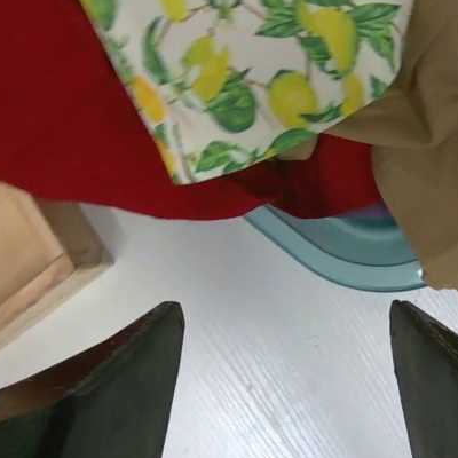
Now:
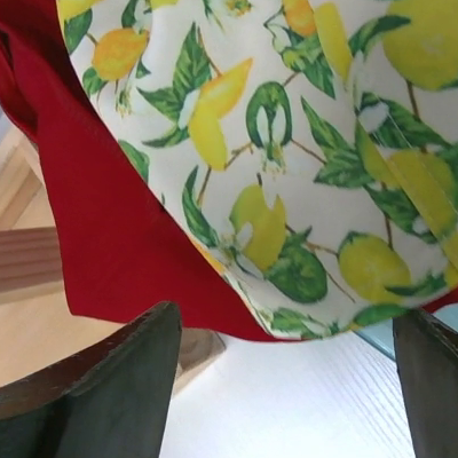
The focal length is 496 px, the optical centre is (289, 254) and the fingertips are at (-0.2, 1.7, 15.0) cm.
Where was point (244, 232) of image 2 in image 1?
[193, 71]
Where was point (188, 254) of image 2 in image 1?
[120, 117]
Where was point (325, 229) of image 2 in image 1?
[260, 69]
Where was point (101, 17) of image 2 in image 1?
out of view
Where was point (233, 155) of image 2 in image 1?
[191, 12]
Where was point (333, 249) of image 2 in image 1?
[265, 83]
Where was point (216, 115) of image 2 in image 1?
out of view
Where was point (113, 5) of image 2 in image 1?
out of view
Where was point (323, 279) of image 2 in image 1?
[253, 110]
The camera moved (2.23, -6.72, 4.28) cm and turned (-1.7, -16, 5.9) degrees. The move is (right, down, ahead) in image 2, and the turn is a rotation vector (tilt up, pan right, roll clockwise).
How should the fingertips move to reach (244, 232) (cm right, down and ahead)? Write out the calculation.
In image 1: (193, 71)
Lens distortion: small
Without the rotation = (193, 71) rotated by (1.7, 16, -5.9) degrees = (313, 62)
Shift in y = 62 - 232 = -170 px
Pixels from centre = 62 - 254 = -192 px
Depth = (focal length * move down - pixels from centre * move ahead) / shift = (496 * (-6.72) - (-192) * 4.28) / (-170) = (-3333.12 - (-821.76)) / (-170) = -2511.36 / (-170) = 14.8 cm
Right of the camera = (x - centre x) * depth / focal length = (244 - 289) * 14.8 / 496 = -1.3 cm
Down from the camera = (y - centre y) * depth / focal length = (232 - 254) * 14.8 / 496 = -0.7 cm
From the fingertips = (right, down, depth) - fingertips = (-1.3, -0.7, 14.8) - (-0.2, 1.7, 15.0) = (-1.1, -2.4, -0.2) cm
Between the fingers? no
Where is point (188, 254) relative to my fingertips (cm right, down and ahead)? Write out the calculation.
In image 1: (120, 117)
Lens distortion: small
Without the rotation = (120, 117) rotated by (1.7, 16, -5.9) degrees = (251, 120)
Shift in y = 120 - 254 = -134 px
Pixels from centre = 120 - 254 = -134 px
Depth = (focal length * move down - pixels from centre * move ahead) / shift = (496 * (-6.72) - (-134) * 4.28) / (-134) = (-3333.12 - (-573.52)) / (-134) = -2759.6 / (-134) = 20.6 cm
Right of the camera = (x - centre x) * depth / focal length = (188 - 289) * 20.6 / 496 = -4.2 cm
Down from the camera = (y - centre y) * depth / focal length = (254 - 254) * 20.6 / 496 = 0.0 cm
From the fingertips = (right, down, depth) - fingertips = (-4.2, 0.0, 20.6) - (-0.2, 1.7, 15.0) = (-4.0, -1.7, 5.6) cm
Between the fingers? no
